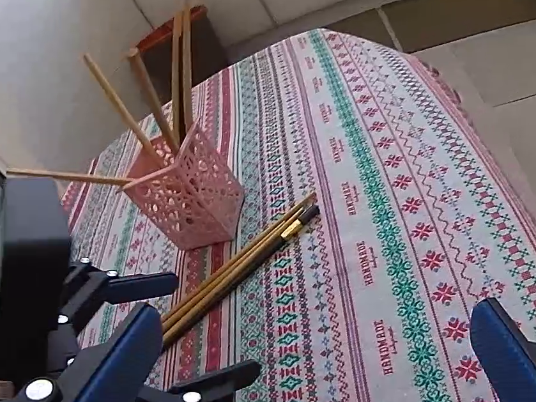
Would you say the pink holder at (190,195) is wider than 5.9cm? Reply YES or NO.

YES.

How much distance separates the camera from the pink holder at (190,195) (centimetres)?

33.6

